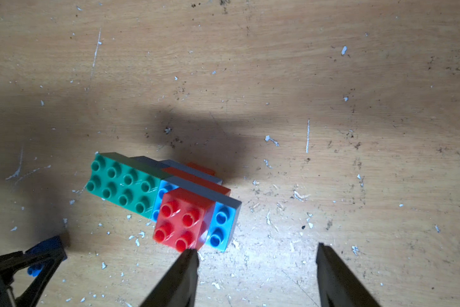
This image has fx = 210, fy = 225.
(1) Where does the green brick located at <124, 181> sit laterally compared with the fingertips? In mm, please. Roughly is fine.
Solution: left: 99
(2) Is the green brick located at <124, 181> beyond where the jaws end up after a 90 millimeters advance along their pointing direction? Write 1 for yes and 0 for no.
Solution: 0
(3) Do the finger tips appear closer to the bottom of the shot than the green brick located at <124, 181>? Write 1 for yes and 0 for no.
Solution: 1
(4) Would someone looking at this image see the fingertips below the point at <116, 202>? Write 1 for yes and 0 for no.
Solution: 1
